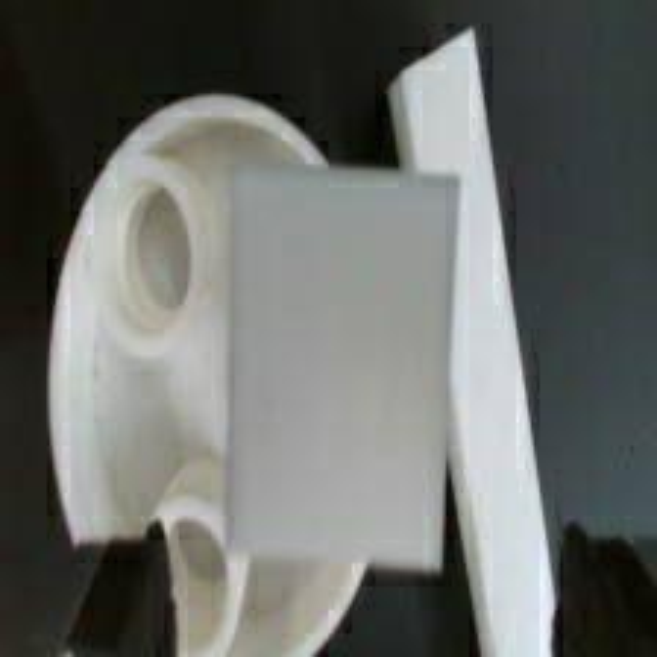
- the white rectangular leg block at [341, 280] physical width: 3 cm.
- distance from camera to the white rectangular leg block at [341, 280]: 7 cm.
